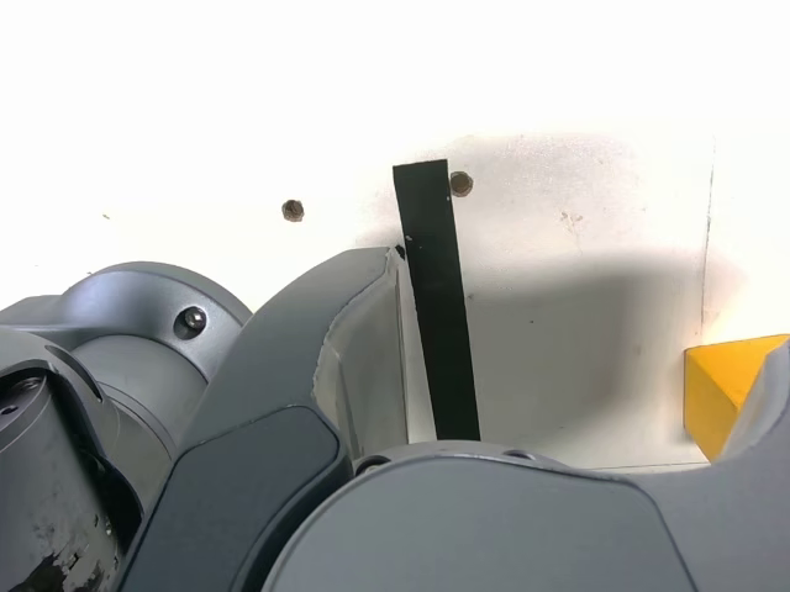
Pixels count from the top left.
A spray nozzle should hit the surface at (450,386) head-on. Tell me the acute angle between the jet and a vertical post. 1 degree.
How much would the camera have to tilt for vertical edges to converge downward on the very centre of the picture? 25 degrees.
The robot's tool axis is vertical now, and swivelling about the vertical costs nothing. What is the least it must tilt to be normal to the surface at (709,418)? 90 degrees.
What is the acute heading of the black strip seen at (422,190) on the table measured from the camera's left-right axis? 80 degrees.
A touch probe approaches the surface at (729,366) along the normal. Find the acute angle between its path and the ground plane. 1 degree.
